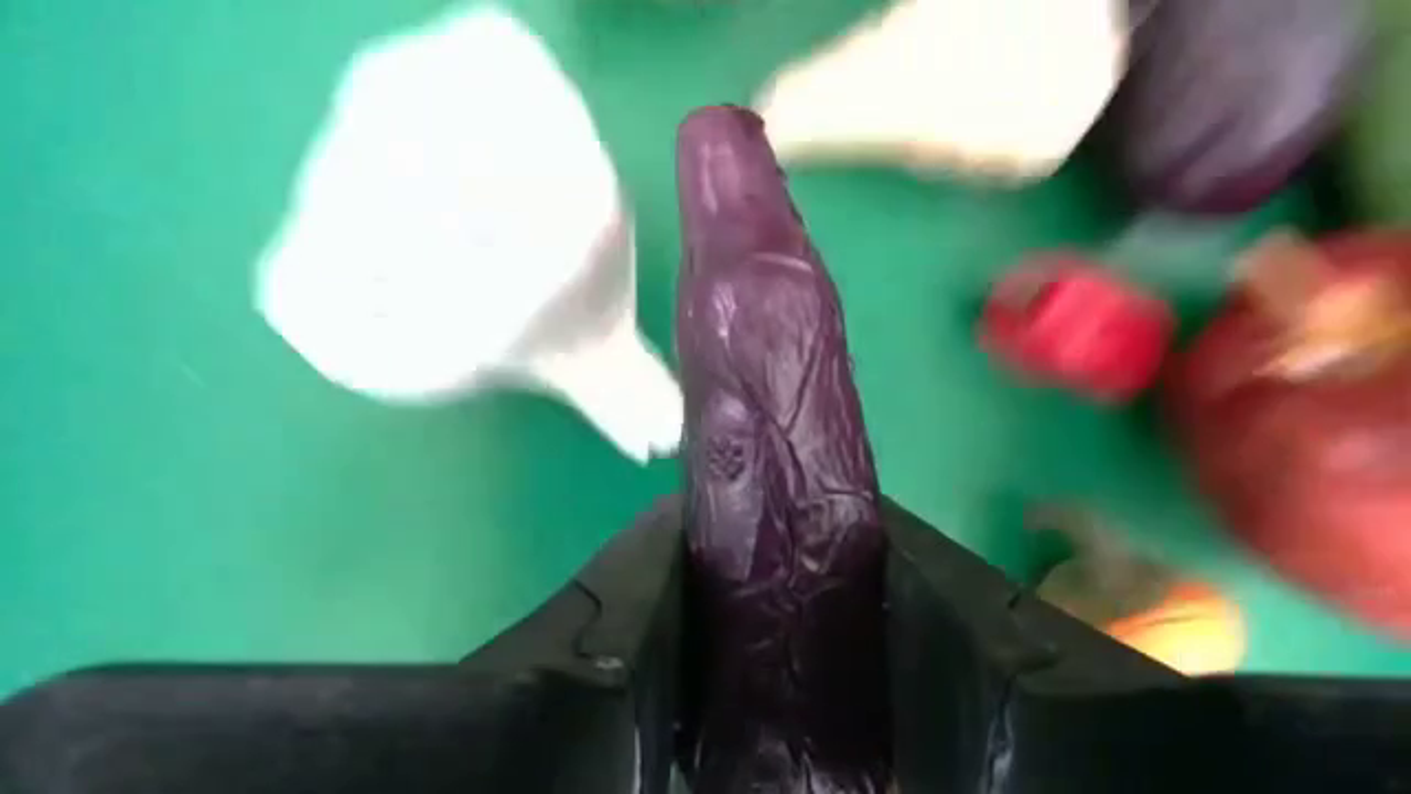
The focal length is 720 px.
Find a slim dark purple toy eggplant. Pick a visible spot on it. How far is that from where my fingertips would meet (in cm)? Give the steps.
Where the fingertips would meet: at (778, 528), depth ~ 11.0 cm
Slim dark purple toy eggplant: at (785, 726), depth ~ 8.4 cm
Ahead = object depth - fingertip depth = 8.4 - 11.0 = -2.6 cm
Right of the fingertips ~ -0.1 cm
Down from the fingertips ~ 1.9 cm
Straight-line distance = sqrt(ahead**2 + right**2 + down**2) = sqrt((-2.6)**2 + (-0.1)**2 + 1.9**2) = 3.2 cm
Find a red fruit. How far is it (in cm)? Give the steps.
Position in the image: (1074, 327)
Edge pixels: (993, 293), (1160, 356)
Apparent span = sqrt((1160 - 993)**2 + (356 - 293)**2) = 178 px
Actual span ~ 3.8 cm
Depth = focal length * actual span / apparent span = 720 * 3.8 / 178 = 15.4 cm
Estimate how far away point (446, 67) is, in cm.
11.7
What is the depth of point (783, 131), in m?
0.138
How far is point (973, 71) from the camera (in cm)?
13.2
